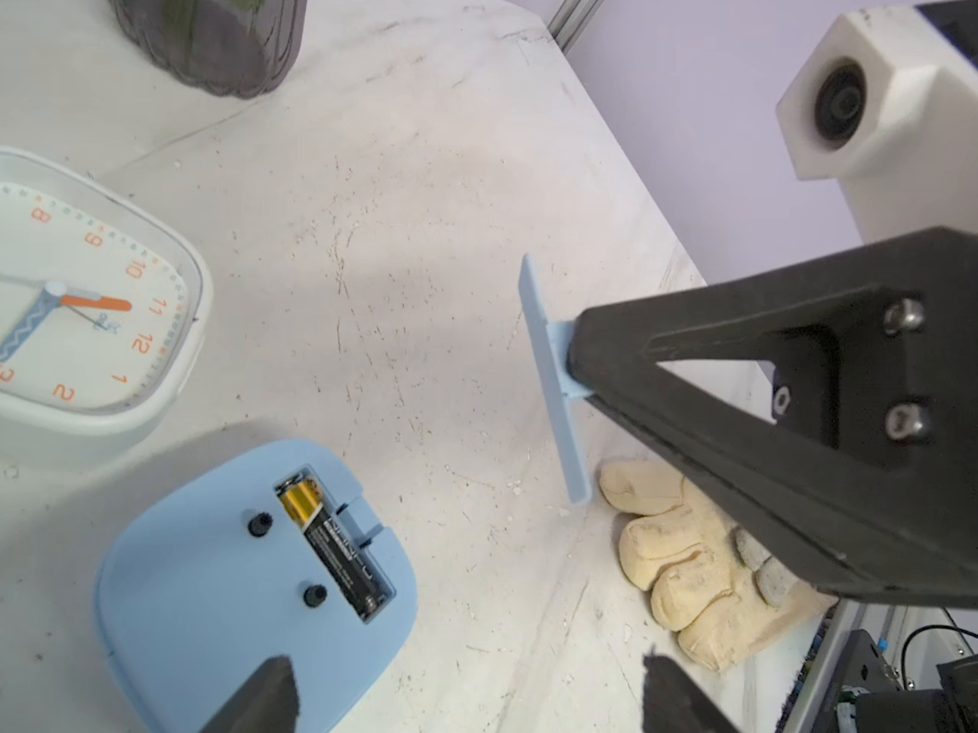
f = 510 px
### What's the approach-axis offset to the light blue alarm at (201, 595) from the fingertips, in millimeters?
roughly 53 millimeters

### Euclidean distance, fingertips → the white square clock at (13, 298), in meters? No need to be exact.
roughly 0.19 meters

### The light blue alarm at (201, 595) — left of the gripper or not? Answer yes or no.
yes

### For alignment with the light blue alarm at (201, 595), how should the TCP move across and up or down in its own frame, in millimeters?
85 millimeters left, then 34 millimeters down

